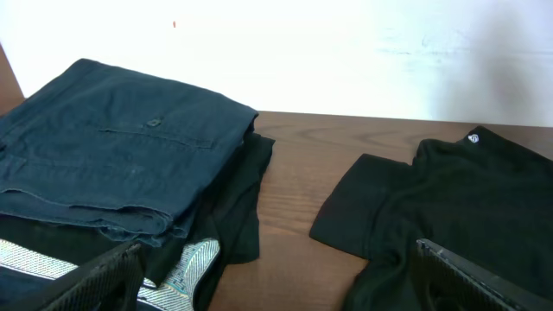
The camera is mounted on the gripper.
The black fabric at 72,243: nearer than 10 centimeters to the end effector's fingertips?
no
how far forward along the gripper's axis is the dark-blue garment at 122,138 relative to the finger tips
In centimetres, please.
18.1 centimeters
What's the lateral misalignment of the dark fabric at 467,199 relative to the jaws? In centimetres, please.
right: 25.9 centimeters
How far away does the dark fabric at 467,199 sit from the point where this was shot? In centimetres, please.
37.9 centimeters
Please say whether the dark-blue garment at 122,138 lies to the right of the robot's hand.
no
